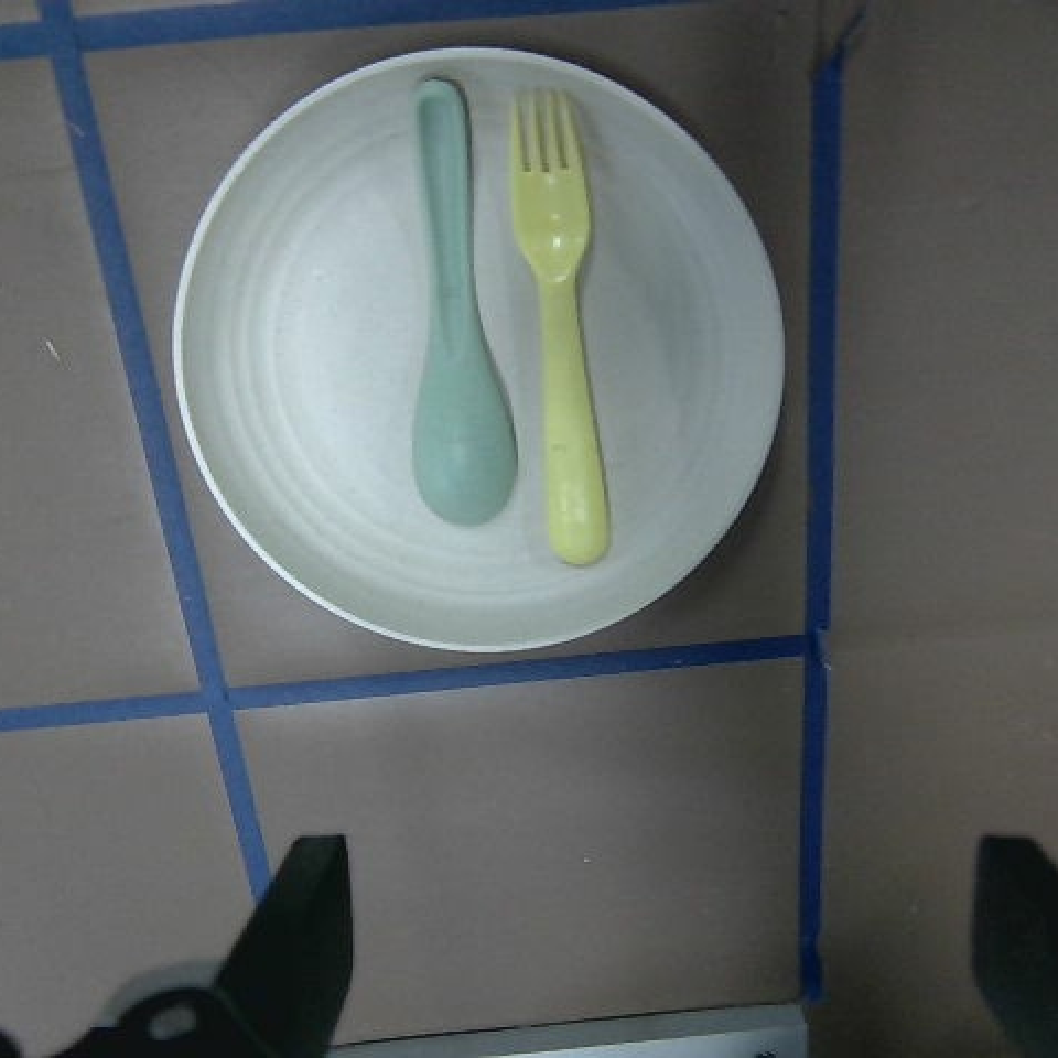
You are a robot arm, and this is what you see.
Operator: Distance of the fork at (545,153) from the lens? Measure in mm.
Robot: about 322 mm
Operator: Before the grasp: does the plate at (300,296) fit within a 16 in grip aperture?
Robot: yes
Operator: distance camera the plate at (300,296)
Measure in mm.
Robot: about 338 mm
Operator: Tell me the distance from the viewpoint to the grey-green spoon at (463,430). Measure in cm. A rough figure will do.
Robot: about 35 cm
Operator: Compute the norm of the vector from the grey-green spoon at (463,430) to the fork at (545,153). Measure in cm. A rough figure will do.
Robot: about 9 cm
